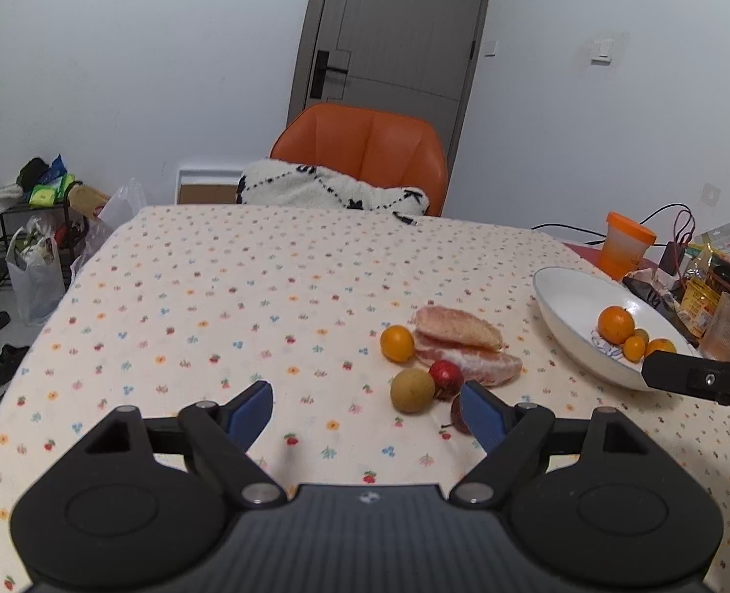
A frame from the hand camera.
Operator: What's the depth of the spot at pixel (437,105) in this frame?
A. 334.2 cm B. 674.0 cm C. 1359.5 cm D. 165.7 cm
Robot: D.
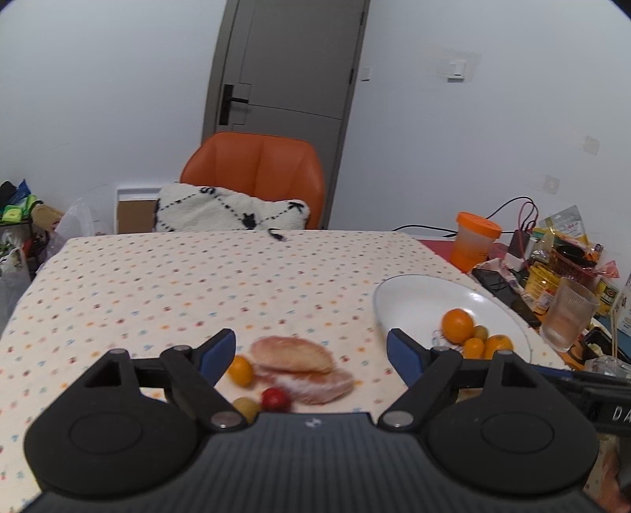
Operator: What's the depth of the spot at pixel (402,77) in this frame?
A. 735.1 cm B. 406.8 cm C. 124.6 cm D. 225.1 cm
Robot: C.
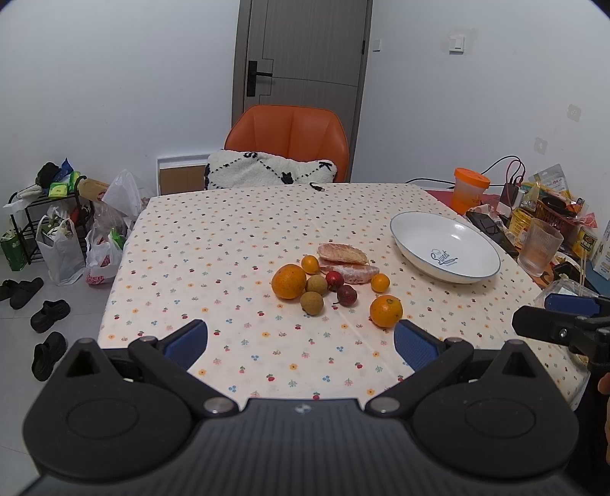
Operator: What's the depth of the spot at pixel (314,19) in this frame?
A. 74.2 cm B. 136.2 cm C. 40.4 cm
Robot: B.
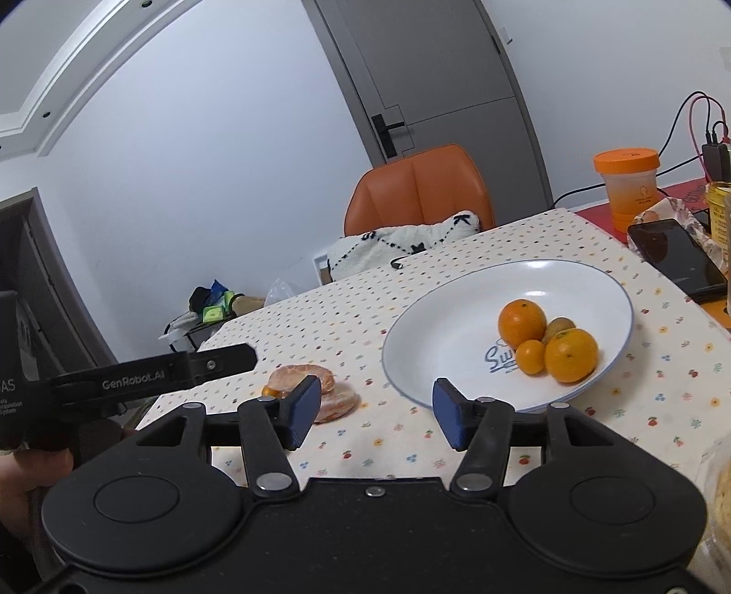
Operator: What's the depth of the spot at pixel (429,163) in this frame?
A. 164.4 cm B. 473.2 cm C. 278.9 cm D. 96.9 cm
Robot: D.
